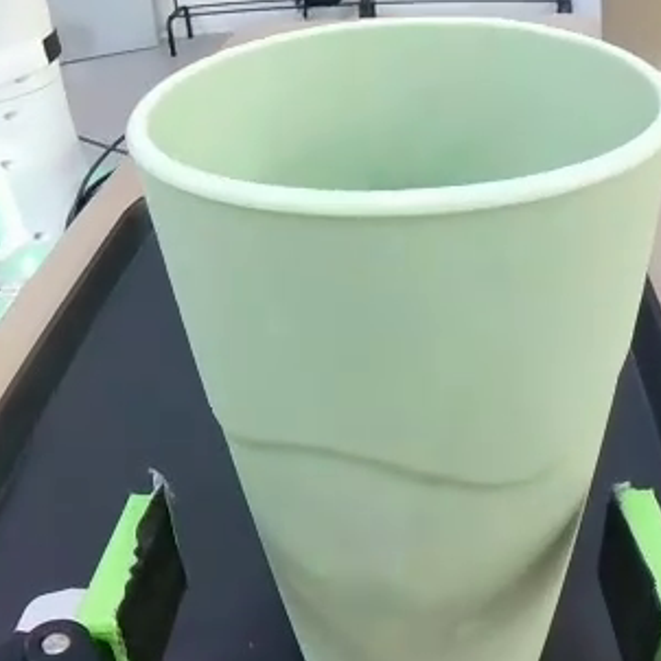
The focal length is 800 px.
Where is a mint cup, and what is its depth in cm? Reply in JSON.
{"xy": [406, 211], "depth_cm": 9.0}
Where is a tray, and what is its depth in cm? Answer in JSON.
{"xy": [103, 403], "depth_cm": 30.6}
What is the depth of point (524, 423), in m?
0.11
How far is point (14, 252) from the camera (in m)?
0.67
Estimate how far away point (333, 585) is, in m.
0.14
